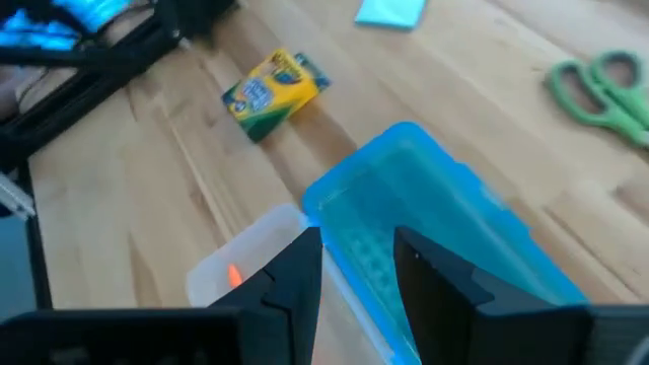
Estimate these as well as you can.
Operator: Along the viewing direction, how far away is point (92, 127)?
Robot: 50.4 centimeters
Operator: Along the viewing direction, how far away is point (520, 220)?
Robot: 28.6 centimeters
Operator: Along the viewing direction, how far away is point (167, 30)?
Robot: 49.4 centimeters
Operator: Along the viewing direction, how far away is point (171, 92)?
Robot: 47.8 centimeters
Operator: Along the viewing direction, how far away is point (129, 207)?
Robot: 42.2 centimeters
Operator: Along the viewing direction, how far away is point (398, 200)?
Robot: 32.2 centimeters
